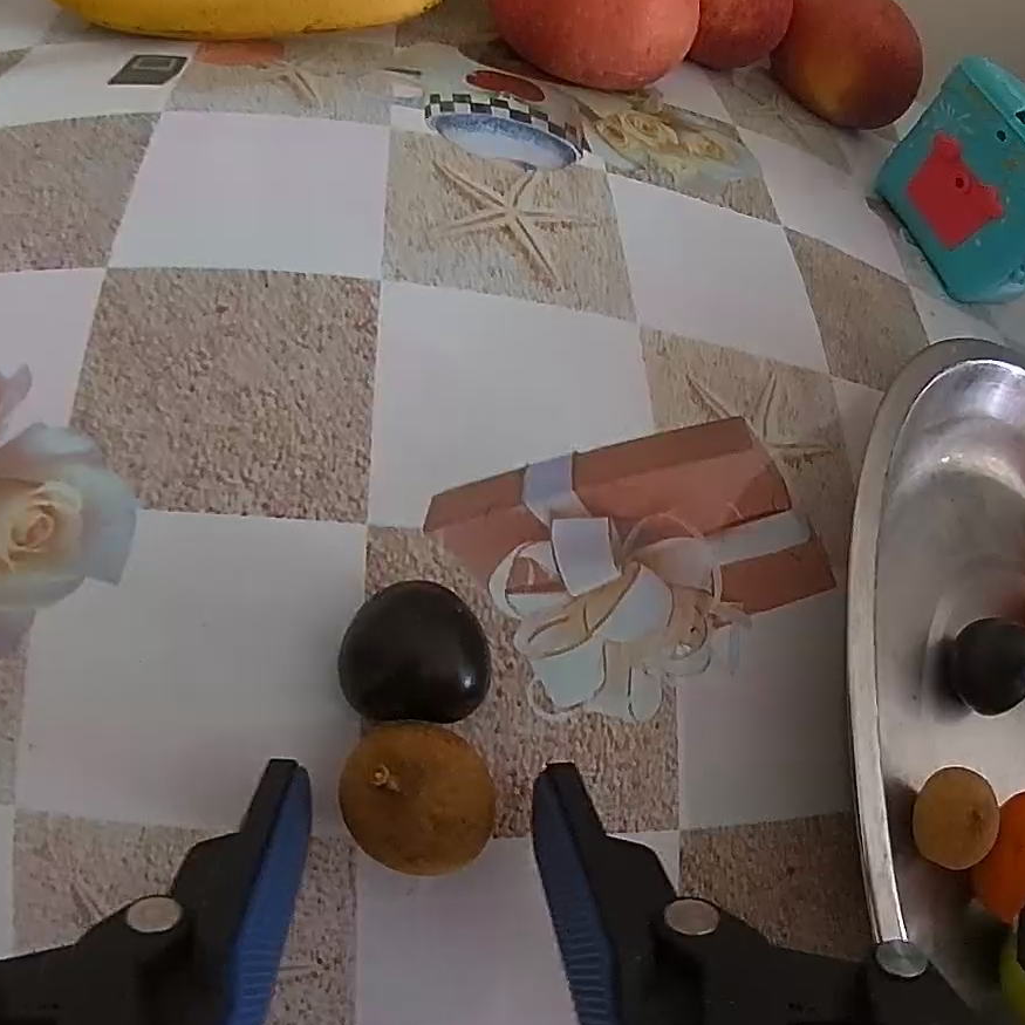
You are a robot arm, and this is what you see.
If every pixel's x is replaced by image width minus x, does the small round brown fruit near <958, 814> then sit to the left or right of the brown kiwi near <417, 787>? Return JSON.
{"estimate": "left"}
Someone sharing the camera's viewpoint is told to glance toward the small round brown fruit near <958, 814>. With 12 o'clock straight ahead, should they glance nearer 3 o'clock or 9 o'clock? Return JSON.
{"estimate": "3 o'clock"}
